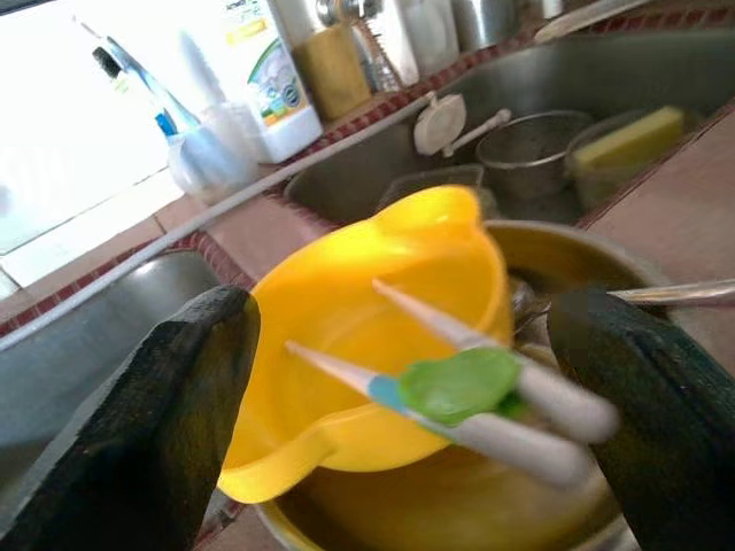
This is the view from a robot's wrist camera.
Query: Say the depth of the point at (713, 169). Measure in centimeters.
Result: 25.9
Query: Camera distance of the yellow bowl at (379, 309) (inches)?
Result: 8.9
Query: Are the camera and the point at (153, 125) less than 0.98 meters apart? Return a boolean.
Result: True
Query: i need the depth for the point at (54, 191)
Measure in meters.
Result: 0.471
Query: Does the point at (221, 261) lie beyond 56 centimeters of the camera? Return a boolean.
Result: False
